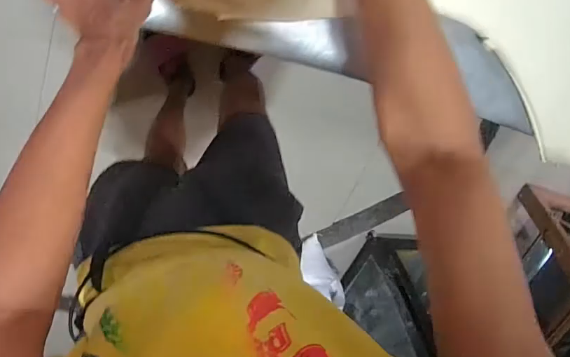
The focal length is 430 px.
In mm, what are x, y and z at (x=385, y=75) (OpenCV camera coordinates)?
(82, -75, 323)

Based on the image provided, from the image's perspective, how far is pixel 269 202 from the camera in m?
0.650

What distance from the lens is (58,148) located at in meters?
0.276

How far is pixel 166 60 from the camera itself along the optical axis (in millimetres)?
1194

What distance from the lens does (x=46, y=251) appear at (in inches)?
10.02

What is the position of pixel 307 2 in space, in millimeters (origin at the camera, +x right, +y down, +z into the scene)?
(27, -158, 374)

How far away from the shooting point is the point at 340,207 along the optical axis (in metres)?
1.802

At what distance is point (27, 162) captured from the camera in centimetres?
26.8

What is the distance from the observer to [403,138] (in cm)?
31.8

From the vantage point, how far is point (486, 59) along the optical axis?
501mm

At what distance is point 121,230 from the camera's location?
0.634 meters
